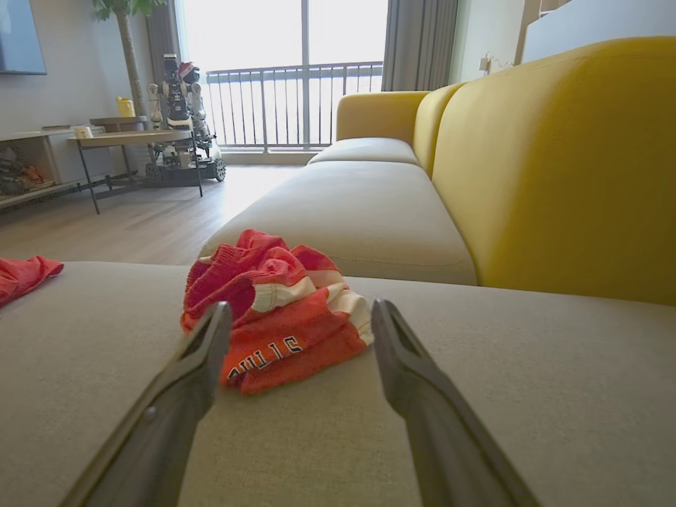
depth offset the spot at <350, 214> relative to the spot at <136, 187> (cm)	-186
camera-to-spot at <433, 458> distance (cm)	7
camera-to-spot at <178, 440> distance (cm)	7
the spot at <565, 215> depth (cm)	55
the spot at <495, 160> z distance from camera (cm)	70
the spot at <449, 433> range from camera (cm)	7
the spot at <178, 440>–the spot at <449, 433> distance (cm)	5
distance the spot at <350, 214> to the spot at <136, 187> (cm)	255
